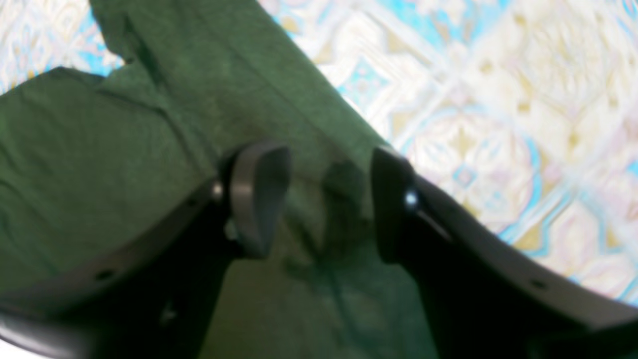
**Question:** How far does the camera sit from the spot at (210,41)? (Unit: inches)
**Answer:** The camera is 8.0 inches from the spot at (210,41).

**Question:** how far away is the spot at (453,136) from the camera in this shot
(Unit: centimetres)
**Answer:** It's 17.5 centimetres away.

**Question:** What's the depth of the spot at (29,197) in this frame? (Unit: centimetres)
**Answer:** I'd say 21.3 centimetres.

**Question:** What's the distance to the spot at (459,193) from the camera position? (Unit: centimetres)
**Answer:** 17.5 centimetres, roughly.

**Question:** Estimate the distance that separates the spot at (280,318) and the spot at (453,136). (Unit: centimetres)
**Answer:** 17.2 centimetres

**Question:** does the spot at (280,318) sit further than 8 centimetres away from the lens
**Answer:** yep

